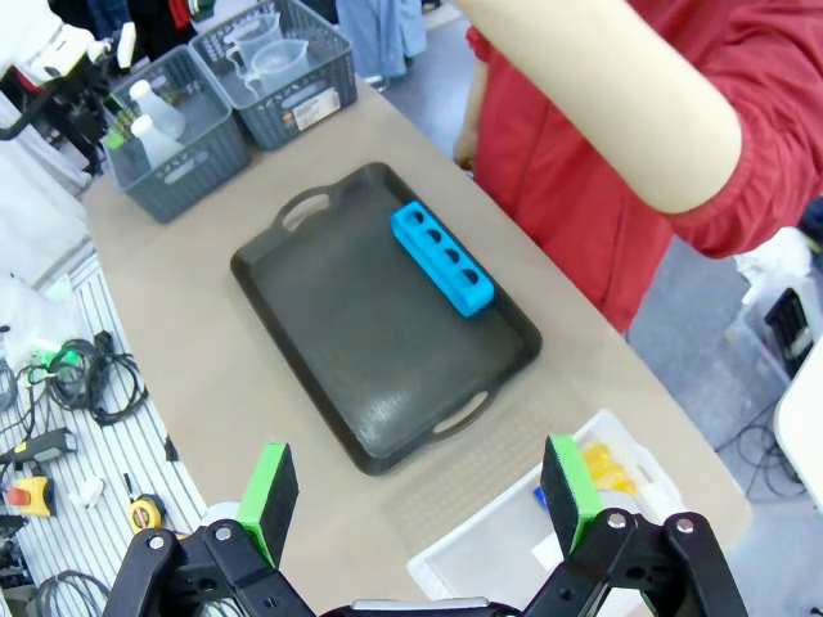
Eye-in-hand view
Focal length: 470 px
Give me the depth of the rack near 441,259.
That's 59.7 cm.

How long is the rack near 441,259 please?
17.7 cm end to end.

